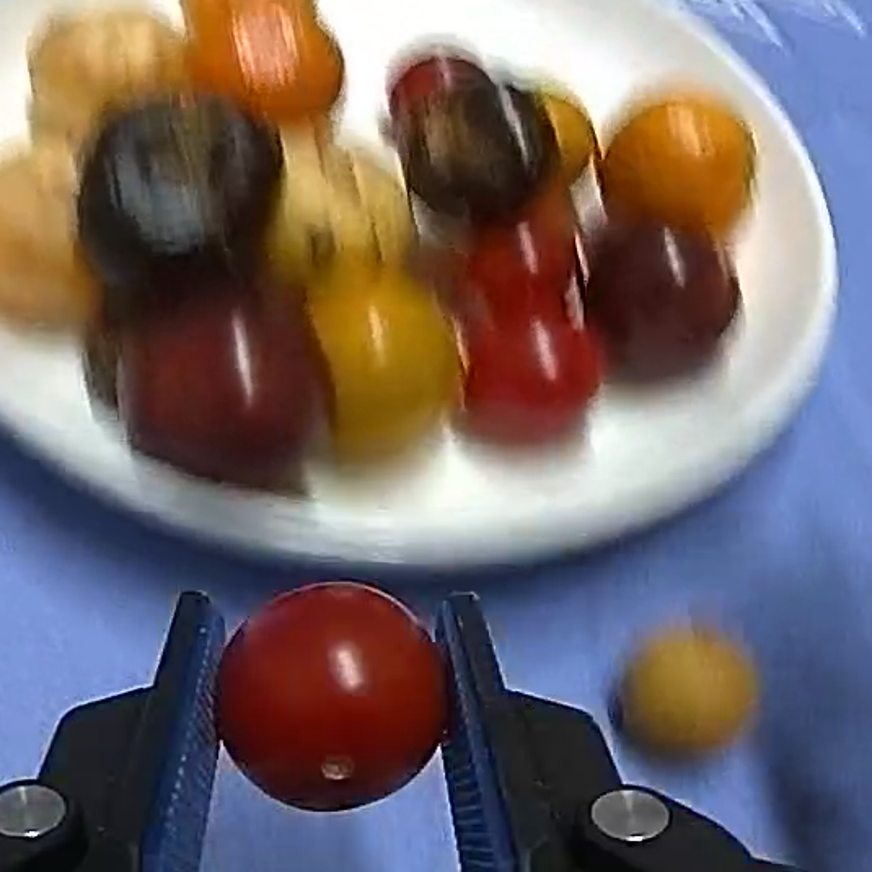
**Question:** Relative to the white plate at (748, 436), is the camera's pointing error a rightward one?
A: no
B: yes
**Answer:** A

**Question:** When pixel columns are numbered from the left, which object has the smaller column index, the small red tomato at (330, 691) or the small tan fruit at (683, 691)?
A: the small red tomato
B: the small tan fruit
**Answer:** A

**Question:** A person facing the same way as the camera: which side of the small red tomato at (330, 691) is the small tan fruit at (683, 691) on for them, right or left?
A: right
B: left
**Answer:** A

